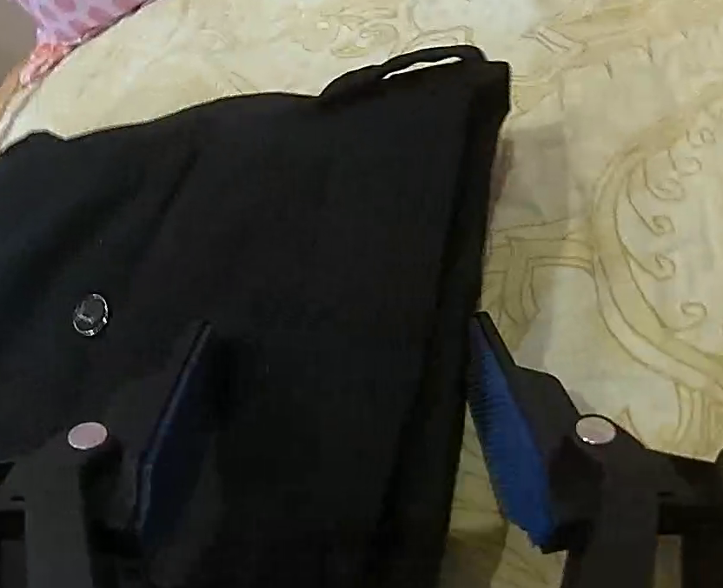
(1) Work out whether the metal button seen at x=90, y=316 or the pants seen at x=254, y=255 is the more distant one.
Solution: the metal button
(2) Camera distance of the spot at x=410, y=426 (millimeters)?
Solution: ~97 mm
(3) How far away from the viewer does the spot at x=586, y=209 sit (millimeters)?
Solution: ~127 mm
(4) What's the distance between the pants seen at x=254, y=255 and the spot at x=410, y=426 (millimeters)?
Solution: ~58 mm
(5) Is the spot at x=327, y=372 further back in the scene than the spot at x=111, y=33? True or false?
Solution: false
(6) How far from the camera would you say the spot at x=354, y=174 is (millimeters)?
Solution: ~124 mm
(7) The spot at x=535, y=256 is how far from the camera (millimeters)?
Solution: ~129 mm
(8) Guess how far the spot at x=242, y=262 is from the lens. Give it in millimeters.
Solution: ~130 mm
